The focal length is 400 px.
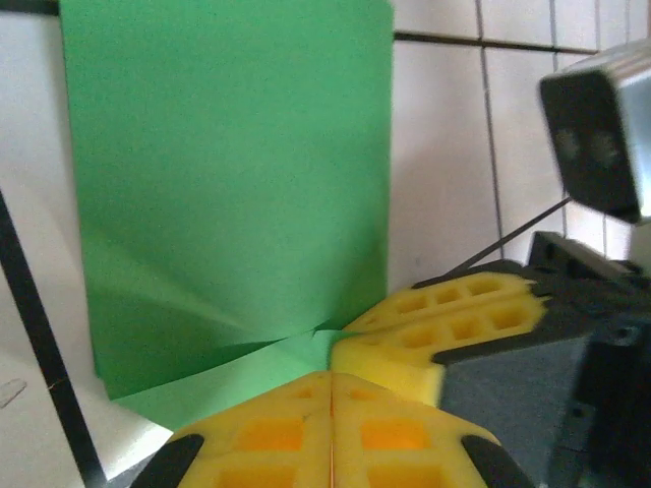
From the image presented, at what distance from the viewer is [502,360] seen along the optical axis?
0.318 feet

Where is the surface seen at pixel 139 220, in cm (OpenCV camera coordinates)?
(-4.2, -0.6, 9.1)

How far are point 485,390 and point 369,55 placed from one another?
11.3 centimetres

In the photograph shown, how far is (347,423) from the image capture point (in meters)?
0.07

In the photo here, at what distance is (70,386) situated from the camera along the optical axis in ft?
0.27

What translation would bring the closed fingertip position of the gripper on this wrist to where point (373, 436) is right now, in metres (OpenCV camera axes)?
(0.007, -0.001, -0.024)

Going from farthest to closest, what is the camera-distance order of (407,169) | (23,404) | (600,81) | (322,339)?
(407,169), (322,339), (600,81), (23,404)

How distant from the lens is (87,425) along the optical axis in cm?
8.5

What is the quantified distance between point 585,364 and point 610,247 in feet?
1.08

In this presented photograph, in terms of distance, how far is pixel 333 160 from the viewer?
0.426 ft

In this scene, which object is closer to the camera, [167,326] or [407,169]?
[167,326]

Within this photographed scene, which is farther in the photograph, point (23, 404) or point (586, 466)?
point (586, 466)

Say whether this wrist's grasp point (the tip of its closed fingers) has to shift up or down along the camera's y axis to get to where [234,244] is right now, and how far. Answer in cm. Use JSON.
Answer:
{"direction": "up", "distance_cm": 3.5}

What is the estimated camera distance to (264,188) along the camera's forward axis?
0.371 ft

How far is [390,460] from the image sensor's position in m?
0.06

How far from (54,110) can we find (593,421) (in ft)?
0.50

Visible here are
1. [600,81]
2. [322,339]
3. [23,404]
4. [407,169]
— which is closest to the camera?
[23,404]

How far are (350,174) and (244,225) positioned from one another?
0.04m

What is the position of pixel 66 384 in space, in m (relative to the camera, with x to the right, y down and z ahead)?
(-0.053, 0.029, 0.082)

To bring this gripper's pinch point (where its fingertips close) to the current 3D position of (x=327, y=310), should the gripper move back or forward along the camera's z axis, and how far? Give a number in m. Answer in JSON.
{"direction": "forward", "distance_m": 0.037}

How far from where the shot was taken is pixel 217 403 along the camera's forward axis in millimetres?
106

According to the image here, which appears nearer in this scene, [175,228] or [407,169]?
[175,228]

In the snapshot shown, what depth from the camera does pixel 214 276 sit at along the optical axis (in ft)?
0.34

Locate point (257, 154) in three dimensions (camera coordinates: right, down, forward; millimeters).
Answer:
(-18, -26, 111)

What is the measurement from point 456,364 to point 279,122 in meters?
0.08

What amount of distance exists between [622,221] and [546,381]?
5.3cm

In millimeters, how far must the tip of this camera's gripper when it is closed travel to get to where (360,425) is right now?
27
